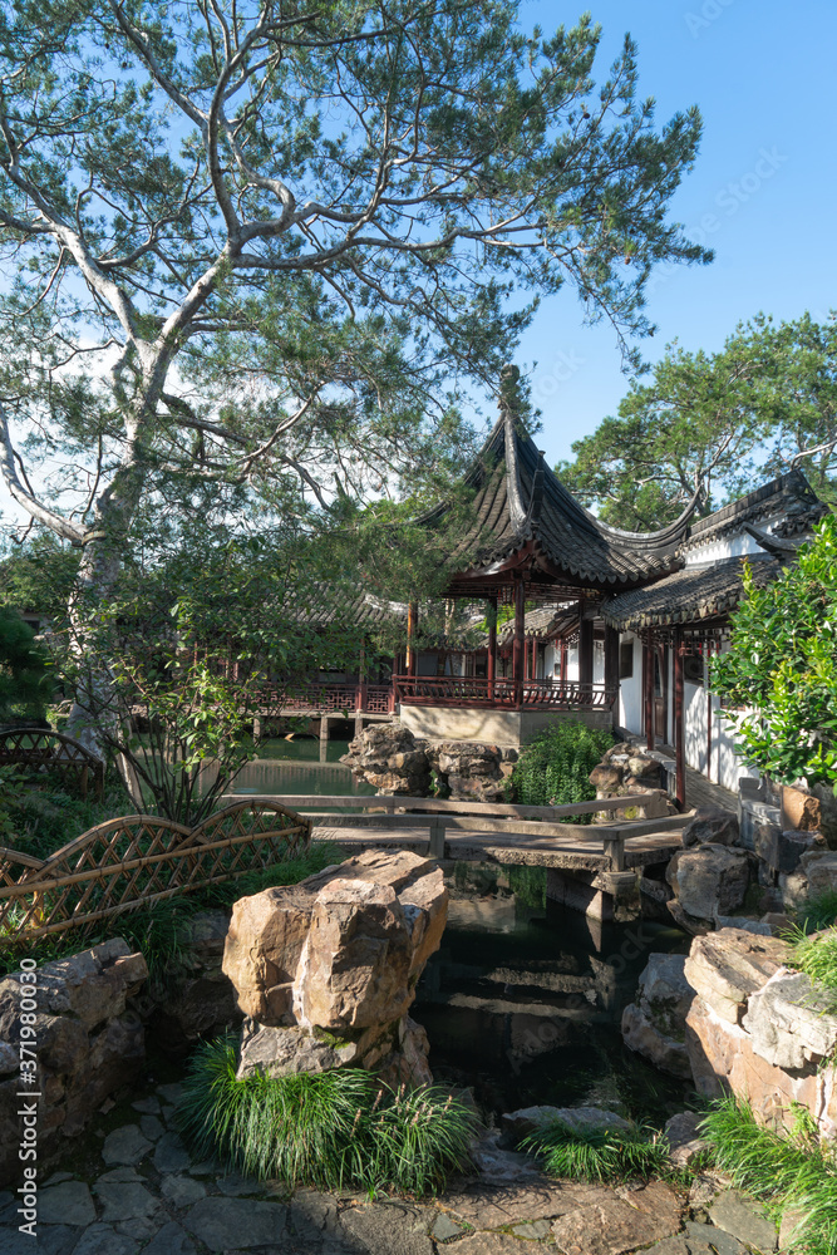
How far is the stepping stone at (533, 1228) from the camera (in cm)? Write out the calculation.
Opposite edges: (512, 1233), (550, 1226)
Real span: about 16.4 cm
Span in pixels = sqrt((550 - 512)^2 + (1233 - 1226)^2) = 39 px
Focal length: about 740 px
Depth = focal length * real span / span in pixels = 740 * 16.4 / 39 = 311.2 cm
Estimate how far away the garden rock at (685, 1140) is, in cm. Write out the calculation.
Opposite edges: (685, 1111), (685, 1168)
Real span: about 31.4 cm
Span in pixels = 1168 - 1111 = 57 px
Depth = focal length * real span / span in pixels = 740 * 31.4 / 57 = 407.6 cm
